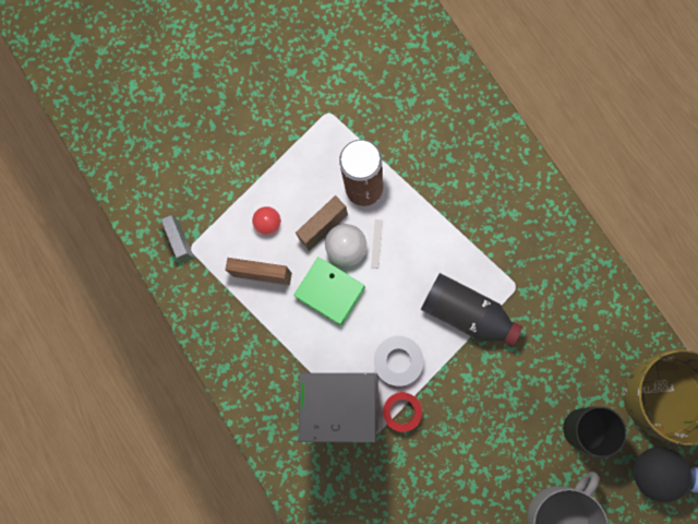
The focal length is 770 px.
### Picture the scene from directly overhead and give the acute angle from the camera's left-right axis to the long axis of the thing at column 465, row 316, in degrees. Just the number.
28

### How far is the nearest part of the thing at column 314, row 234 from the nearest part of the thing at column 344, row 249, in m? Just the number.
0.006

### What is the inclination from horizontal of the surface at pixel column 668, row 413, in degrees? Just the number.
0

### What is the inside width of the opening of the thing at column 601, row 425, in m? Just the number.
0.056

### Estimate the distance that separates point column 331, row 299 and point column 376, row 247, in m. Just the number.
0.099

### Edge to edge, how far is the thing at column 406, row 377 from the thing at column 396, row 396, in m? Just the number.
0.008

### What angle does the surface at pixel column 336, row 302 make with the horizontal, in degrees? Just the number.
0

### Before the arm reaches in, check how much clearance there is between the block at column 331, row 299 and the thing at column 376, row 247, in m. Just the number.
0.027

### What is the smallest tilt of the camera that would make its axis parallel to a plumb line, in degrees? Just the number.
11

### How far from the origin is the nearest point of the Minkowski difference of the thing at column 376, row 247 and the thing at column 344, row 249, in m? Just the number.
0.014

